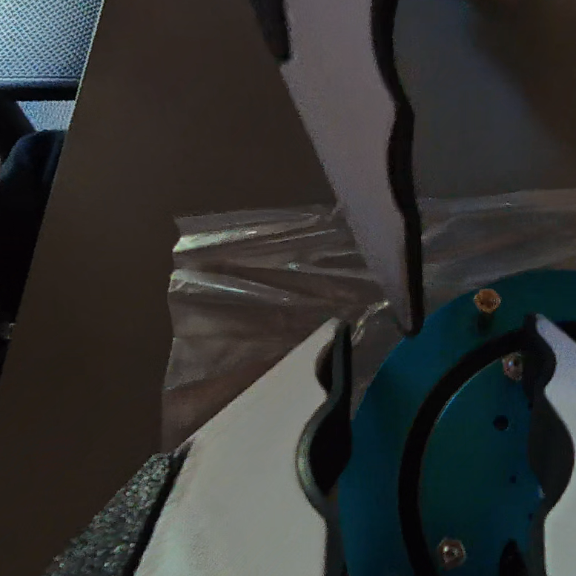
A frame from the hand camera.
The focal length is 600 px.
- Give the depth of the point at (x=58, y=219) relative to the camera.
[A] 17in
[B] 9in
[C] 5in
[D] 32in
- B
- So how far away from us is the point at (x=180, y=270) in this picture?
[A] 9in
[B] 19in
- A
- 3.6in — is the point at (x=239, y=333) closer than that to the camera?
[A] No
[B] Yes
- A
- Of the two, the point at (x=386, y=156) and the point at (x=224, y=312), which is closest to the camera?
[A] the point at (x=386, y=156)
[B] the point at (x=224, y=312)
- A
